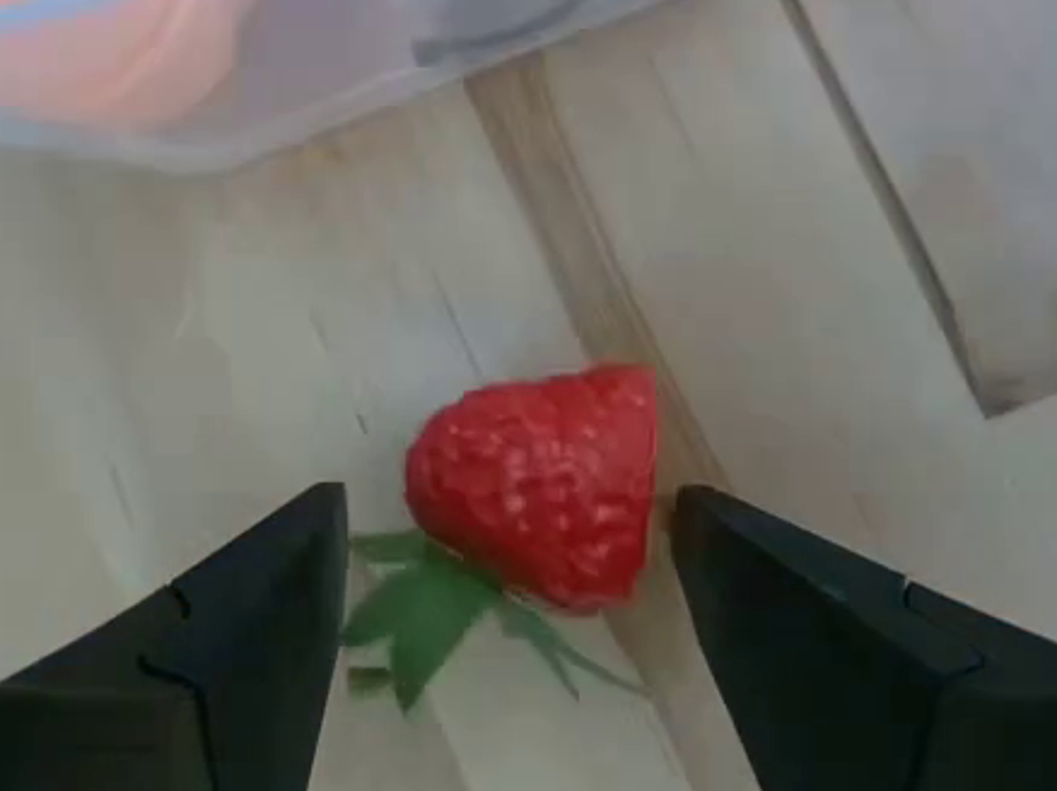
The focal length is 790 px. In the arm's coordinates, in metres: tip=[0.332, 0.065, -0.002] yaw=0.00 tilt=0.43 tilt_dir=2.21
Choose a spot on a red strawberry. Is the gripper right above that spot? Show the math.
Red strawberry: pixel (534, 483)
Spot straight below the gripper: (537, 518)
Offset right in the image ≈ 0.001 m
Offset up in the image ≈ 0.006 m
Image right, in the arm's axes = (cos(yaw), sin(yaw)) = (cos(0.00), sin(0.00)) = (1.000, 0.000)
Image up, in the arm's axes = (-sin(yaw), cos(yaw)) = (0.000, 1.000)
Move = offset right * image right + offset up * image up = 0.001 * (1.000, 0.000) + 0.006 * (0.000, 1.000) = (0.001, 0.006) m
Target = tip + move = (0.332, 0.065) + (0.001, 0.006) = (0.333, 0.071) m
Length of the move = sqrt(0.001^2 + 0.006^2) = 0.006 m
Lined up (within 0.02 m)? 0.006 < 0.02, so yes
